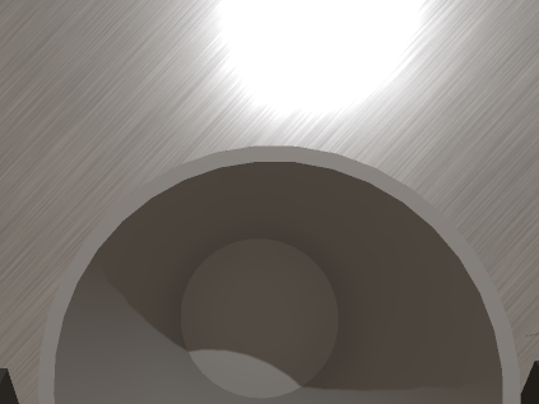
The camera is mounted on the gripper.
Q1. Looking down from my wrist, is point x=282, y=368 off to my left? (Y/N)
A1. N

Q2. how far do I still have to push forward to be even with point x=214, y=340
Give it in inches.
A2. Roughly 2.4 inches

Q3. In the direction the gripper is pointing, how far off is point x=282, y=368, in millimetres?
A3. Roughly 54 millimetres

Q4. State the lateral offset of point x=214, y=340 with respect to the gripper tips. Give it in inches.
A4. 0.4 inches left

